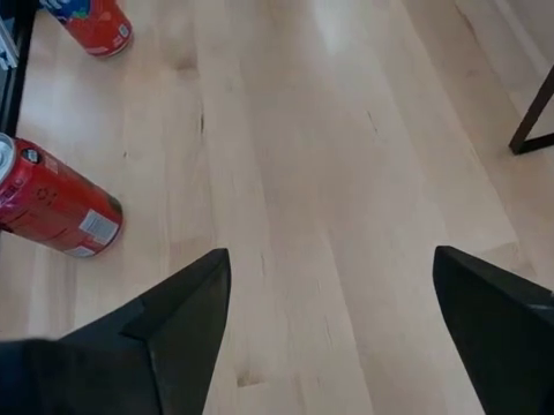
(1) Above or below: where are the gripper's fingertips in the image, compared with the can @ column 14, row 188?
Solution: below
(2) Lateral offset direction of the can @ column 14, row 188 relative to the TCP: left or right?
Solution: left
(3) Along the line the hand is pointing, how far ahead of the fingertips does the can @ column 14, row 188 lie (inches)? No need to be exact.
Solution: 6
